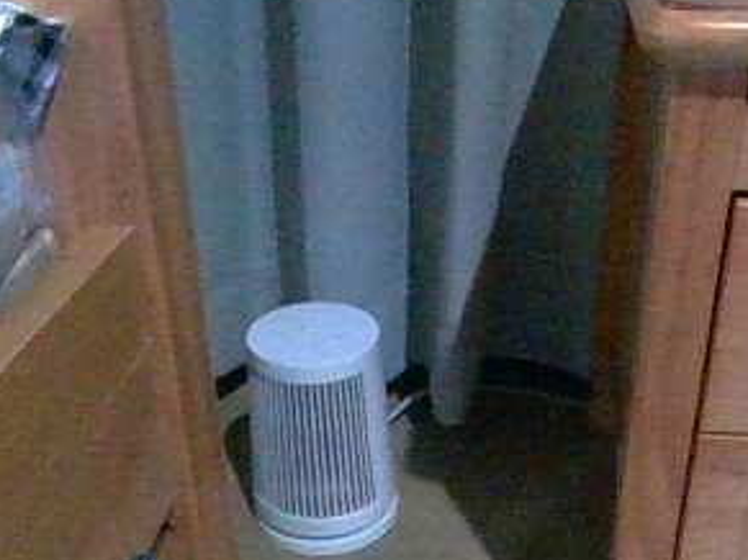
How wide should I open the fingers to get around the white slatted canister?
112 mm.
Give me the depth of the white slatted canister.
842 mm.
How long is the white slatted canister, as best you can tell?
211 mm.
